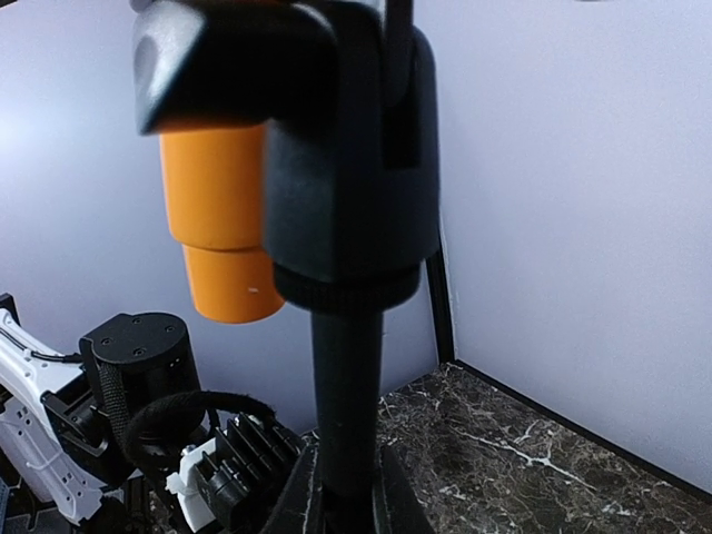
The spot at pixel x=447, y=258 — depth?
79.3 cm
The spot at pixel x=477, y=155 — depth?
61.9 cm
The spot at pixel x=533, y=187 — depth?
53.4 cm
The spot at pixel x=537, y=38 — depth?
42.0 cm
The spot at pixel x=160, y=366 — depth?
17.0 cm
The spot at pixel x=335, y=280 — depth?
5.2 cm
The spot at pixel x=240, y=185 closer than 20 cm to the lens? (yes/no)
yes
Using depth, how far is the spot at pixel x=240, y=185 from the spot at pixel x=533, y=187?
56.5 cm
